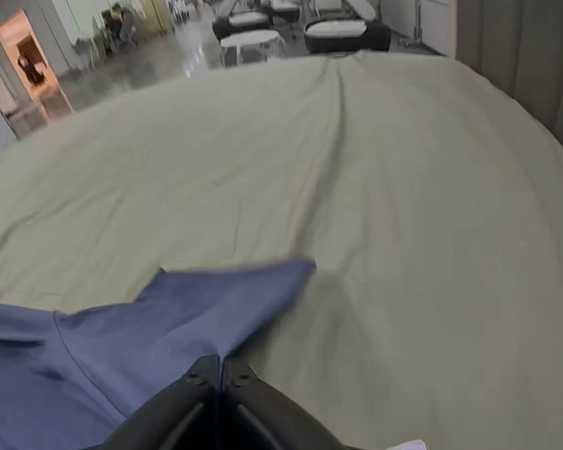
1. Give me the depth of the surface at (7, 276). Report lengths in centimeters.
28.9 cm
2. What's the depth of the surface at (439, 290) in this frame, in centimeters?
24.6 cm
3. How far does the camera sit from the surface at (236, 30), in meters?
2.942 m
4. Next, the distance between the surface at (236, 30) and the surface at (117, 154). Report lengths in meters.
3.343 m
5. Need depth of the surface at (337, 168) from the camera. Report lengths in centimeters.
38.0 cm
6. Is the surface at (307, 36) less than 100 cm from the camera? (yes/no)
no
